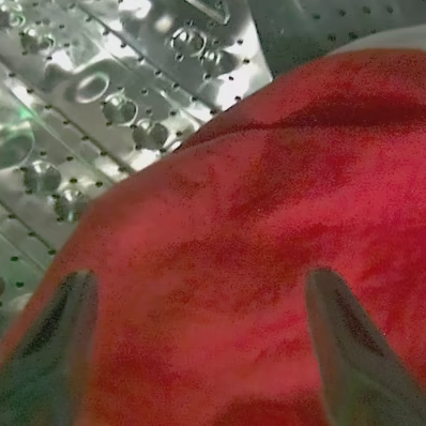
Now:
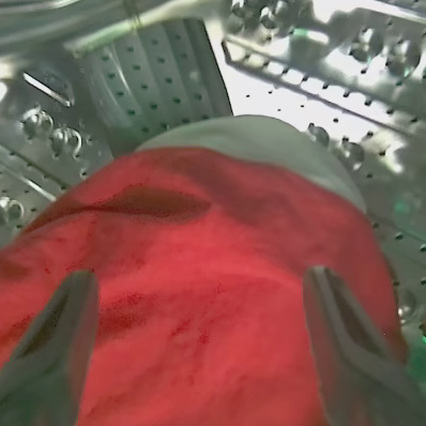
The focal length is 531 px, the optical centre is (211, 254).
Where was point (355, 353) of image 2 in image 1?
on the gripper
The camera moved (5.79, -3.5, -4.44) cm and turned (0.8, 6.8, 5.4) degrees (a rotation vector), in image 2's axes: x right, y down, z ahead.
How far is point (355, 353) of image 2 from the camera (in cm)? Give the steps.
In image 1: it moves with the camera, so can't triangulate
Estimated depth ≈ 8.6 cm
